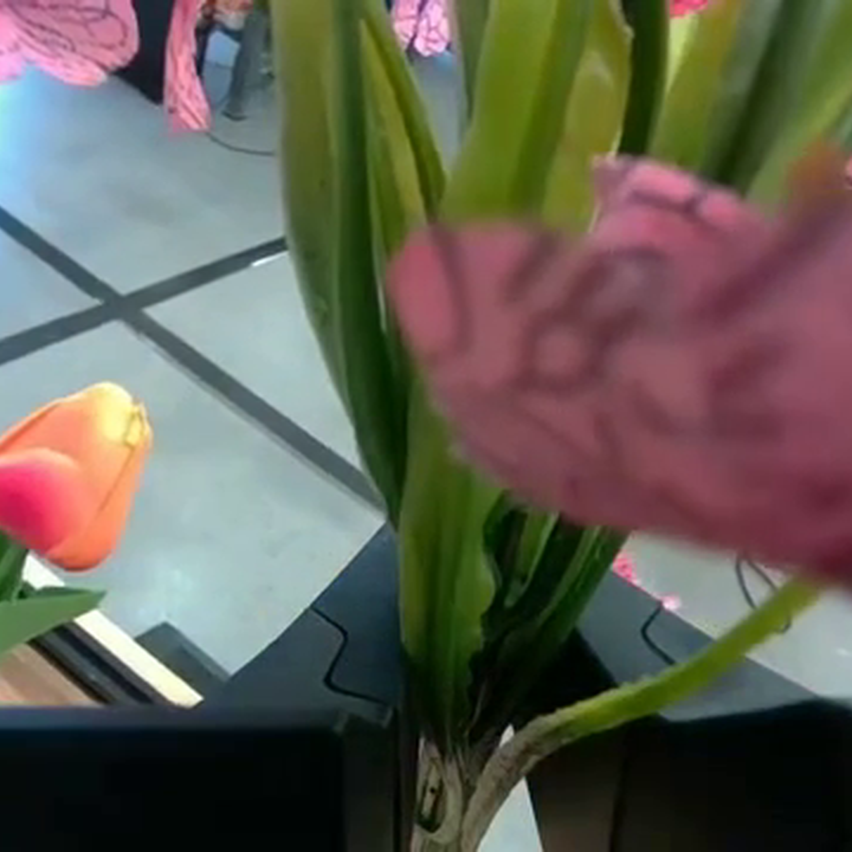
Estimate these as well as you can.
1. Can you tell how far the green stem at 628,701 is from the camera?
That's 6.2 cm.
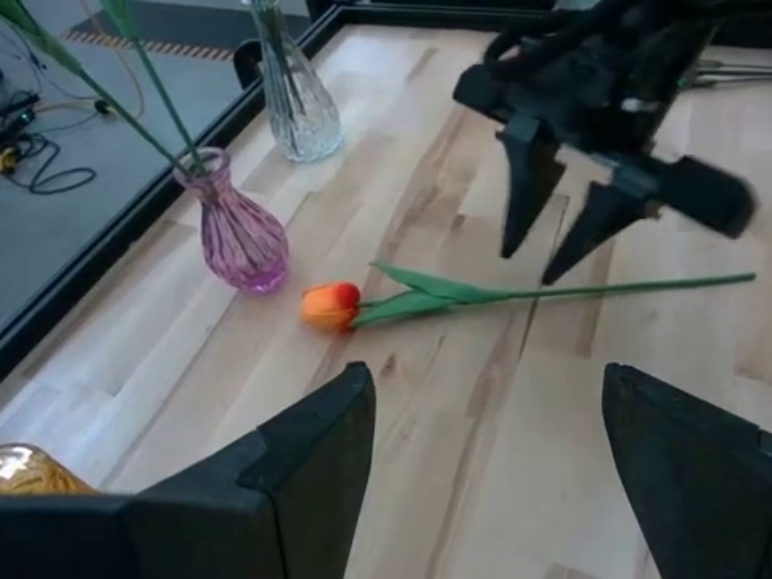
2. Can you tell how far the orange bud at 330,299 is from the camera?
That's 36.6 cm.
